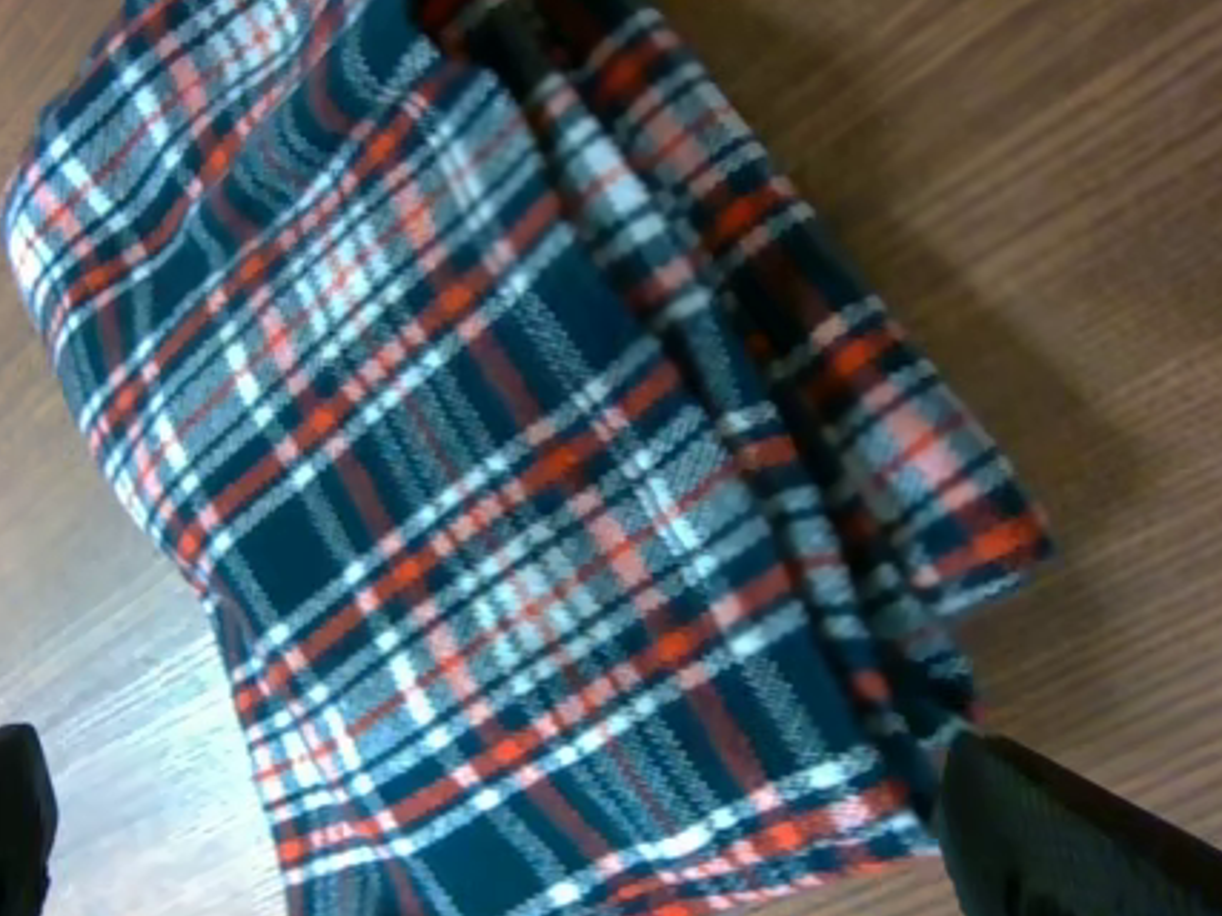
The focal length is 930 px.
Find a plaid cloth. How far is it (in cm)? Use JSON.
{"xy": [499, 439], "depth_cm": 16.9}
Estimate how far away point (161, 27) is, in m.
0.207
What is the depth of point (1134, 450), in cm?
15.4
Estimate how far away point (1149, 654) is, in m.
0.154
